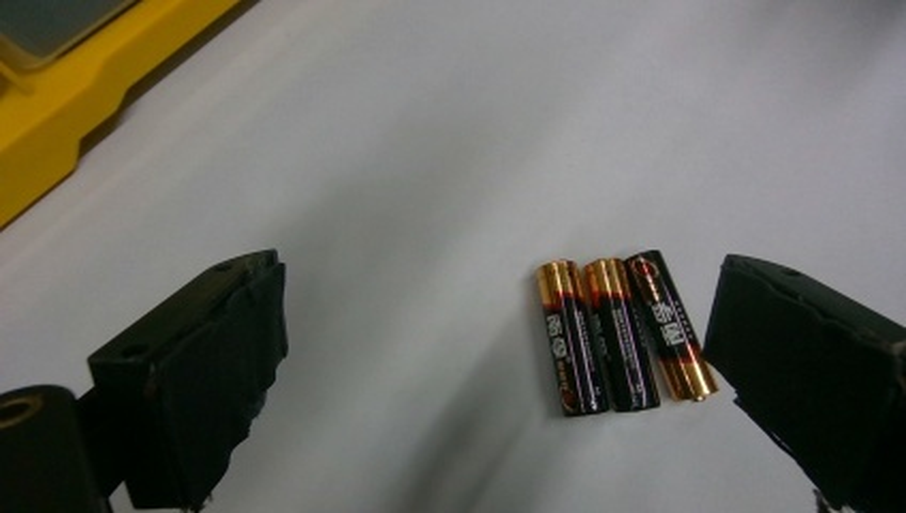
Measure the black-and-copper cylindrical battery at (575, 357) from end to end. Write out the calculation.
True span ≈ 4.8 cm
Edge pixels: (556, 261), (586, 414)
Span in pixels = √((586 - 556)² + (414 - 261)²) = 156 px
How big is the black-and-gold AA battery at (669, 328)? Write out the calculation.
True span ≈ 4.9 cm
Edge pixels: (639, 253), (698, 400)
Span in pixels = √((698 - 639)² + (400 - 253)²) = 158 px
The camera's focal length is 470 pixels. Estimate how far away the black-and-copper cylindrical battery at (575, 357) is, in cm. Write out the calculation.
Distance = focal length · true span / span in pixels = 470 · 4.8 / 156 = 14.5 cm
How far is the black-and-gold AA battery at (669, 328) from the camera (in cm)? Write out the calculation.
Distance = focal length · true span / span in pixels = 470 · 4.9 / 158 = 14.6 cm
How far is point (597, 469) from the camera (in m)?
0.145
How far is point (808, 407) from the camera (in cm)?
7.4
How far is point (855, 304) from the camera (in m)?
0.072
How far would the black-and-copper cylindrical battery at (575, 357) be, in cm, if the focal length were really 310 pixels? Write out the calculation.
Distance = focal length · true span / span in pixels = 310 · 4.8 / 156 = 9.5 cm
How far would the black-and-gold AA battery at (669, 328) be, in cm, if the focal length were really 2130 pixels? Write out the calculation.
Distance = focal length · true span / span in pixels = 2130 · 4.9 / 158 = 66.1 cm
